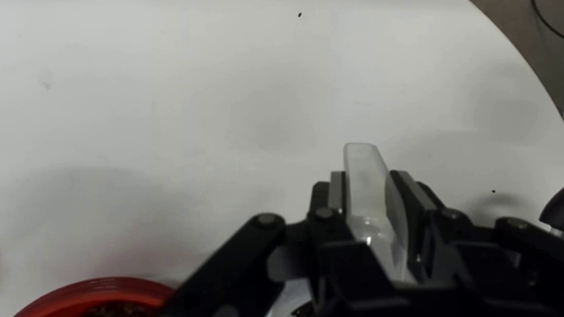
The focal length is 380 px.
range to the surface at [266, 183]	0.330 m
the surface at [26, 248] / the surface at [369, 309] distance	0.307 m
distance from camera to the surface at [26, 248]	0.298 m
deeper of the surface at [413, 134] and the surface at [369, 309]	the surface at [413, 134]
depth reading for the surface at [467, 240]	0.107 m
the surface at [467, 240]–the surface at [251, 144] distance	0.232 m
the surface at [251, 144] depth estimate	0.322 m
